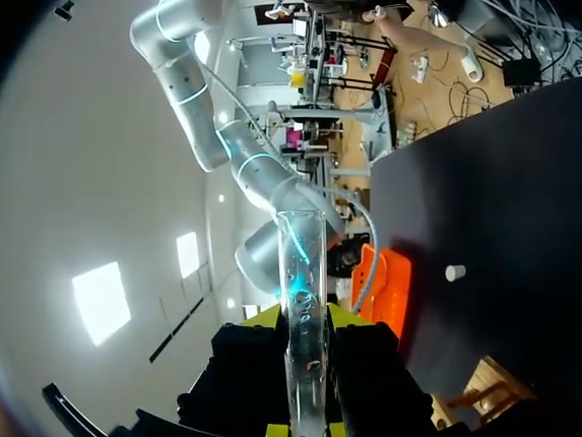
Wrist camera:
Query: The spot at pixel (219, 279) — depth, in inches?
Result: 161.5 inches
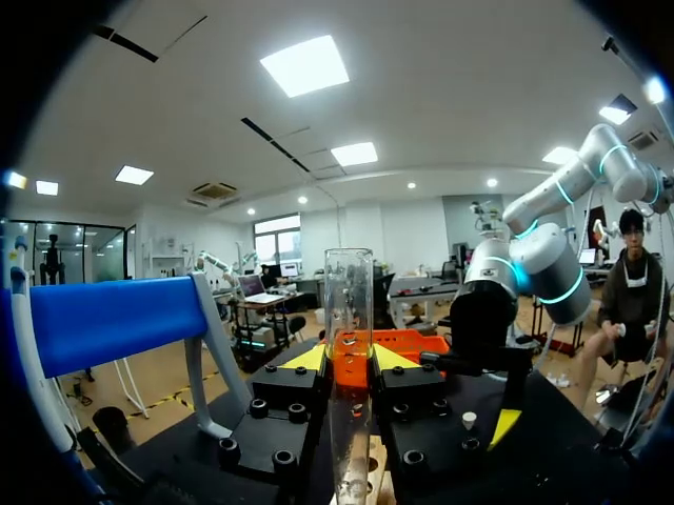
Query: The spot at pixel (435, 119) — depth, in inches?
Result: 83.2 inches
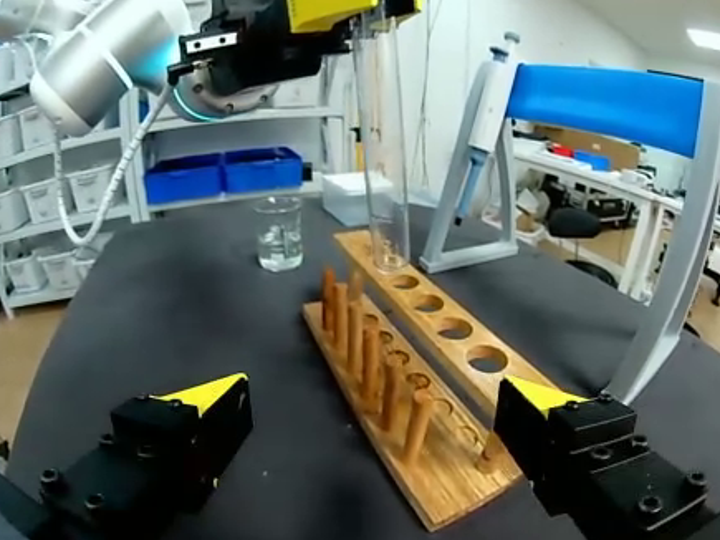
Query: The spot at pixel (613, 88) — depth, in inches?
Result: 8.4 inches
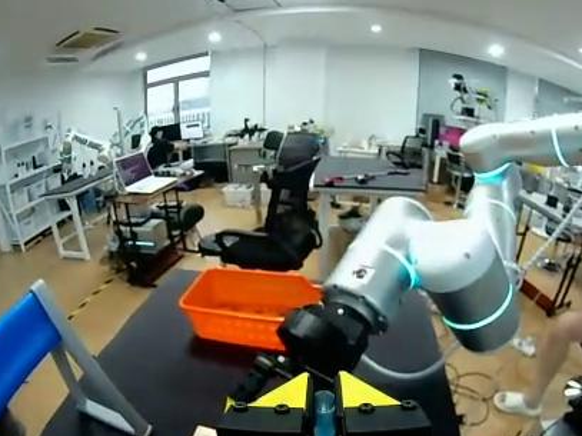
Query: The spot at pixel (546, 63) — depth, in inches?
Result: 115.6 inches
